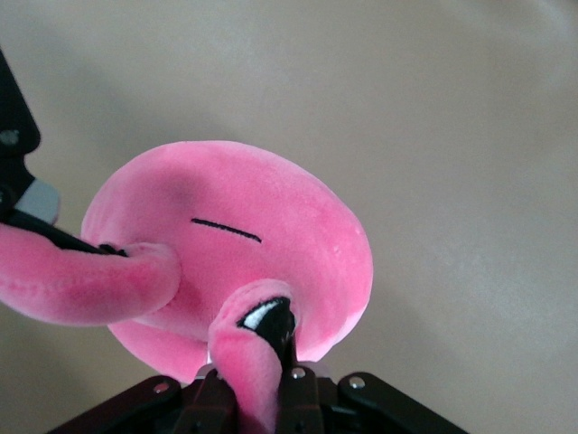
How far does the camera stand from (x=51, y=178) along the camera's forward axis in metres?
0.620

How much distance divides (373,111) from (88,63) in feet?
1.628

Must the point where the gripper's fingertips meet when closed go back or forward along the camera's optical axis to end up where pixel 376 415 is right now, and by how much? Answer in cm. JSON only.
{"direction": "back", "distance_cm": 6.8}

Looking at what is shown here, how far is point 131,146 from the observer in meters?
0.590

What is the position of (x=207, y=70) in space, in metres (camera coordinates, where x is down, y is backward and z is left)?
(-0.239, -0.564, 0.136)

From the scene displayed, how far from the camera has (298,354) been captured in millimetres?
161

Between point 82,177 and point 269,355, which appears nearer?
point 269,355

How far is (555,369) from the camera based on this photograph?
472mm

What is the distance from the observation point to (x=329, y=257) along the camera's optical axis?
16.6 cm

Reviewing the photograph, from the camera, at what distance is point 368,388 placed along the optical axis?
107 millimetres

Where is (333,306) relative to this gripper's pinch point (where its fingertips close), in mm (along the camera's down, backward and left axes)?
(-18, -1, -31)

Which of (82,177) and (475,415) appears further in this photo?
(82,177)

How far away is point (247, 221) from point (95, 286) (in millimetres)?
67

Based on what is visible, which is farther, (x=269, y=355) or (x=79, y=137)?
(x=79, y=137)

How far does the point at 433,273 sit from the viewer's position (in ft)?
1.648

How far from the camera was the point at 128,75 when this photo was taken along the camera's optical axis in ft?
1.934

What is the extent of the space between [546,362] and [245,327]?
529mm

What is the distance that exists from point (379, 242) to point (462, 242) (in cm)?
11.5

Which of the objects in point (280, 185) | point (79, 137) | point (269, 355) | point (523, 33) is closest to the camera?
point (269, 355)

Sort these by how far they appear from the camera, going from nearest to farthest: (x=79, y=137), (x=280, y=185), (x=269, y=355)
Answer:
(x=269, y=355)
(x=280, y=185)
(x=79, y=137)

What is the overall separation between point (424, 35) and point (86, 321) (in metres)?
0.549

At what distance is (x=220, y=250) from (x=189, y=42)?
1.734 feet

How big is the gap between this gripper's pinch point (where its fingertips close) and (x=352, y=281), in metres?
0.050

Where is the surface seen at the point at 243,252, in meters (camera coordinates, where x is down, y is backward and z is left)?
(0.015, -0.158, 0.022)

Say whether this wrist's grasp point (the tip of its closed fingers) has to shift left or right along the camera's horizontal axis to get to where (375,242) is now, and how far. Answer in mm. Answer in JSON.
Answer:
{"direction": "right", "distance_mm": 135}

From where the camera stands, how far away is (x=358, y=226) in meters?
0.181

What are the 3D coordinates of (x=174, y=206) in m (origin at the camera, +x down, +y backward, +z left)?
(-0.006, -0.164, 0.055)
